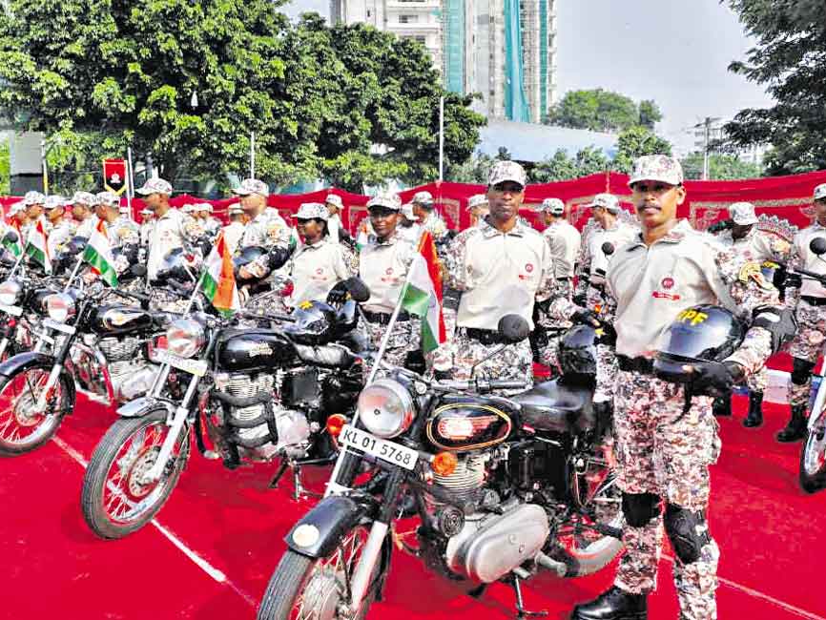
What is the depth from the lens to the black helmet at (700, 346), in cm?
257.6
